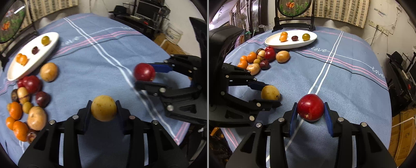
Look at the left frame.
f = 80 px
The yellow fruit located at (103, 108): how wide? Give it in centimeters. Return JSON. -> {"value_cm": 3.4}
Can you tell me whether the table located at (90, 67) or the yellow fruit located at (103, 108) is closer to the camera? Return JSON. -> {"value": "yellow fruit"}
